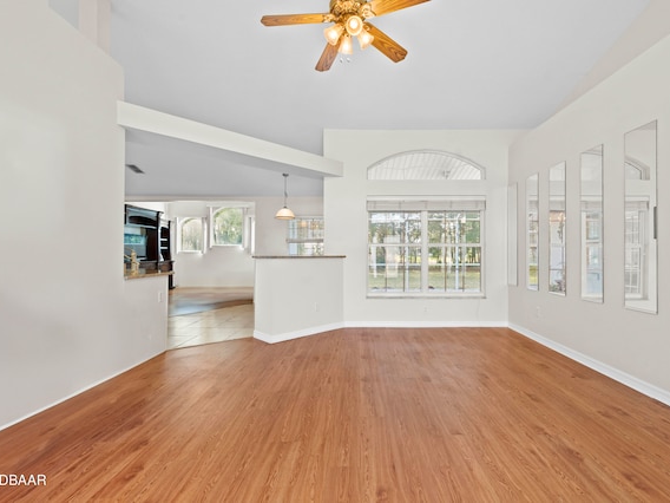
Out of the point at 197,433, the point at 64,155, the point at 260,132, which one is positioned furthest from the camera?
the point at 260,132

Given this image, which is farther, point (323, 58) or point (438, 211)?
point (438, 211)

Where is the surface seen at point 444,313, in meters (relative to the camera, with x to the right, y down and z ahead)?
(1.72, 0.98, 5.27)

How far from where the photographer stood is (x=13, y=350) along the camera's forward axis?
7.20 ft

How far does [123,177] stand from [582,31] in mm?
5239

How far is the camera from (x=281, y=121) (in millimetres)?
5259

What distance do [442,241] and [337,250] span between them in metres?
1.72

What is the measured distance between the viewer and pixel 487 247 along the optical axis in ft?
17.2

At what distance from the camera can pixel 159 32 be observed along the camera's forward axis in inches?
146

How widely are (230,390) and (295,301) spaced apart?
1869 mm

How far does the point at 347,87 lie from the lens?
4528 mm

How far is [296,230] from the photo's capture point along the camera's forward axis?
380 inches

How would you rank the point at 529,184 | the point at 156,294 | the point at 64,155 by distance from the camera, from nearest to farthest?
the point at 64,155 < the point at 156,294 < the point at 529,184

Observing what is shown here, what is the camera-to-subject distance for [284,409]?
8.01 feet

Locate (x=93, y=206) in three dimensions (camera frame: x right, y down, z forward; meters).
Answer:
(-2.13, -0.40, 2.88)

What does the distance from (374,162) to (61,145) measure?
3.92 meters

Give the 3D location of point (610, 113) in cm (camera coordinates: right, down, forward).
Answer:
(267, -133, 326)

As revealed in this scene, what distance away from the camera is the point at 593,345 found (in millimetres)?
3415

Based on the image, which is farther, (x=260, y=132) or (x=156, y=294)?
(x=260, y=132)

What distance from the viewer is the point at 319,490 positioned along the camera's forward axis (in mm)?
1593

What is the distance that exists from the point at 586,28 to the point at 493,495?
4725mm

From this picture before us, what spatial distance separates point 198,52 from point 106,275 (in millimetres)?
2852

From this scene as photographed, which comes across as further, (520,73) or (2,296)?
(520,73)
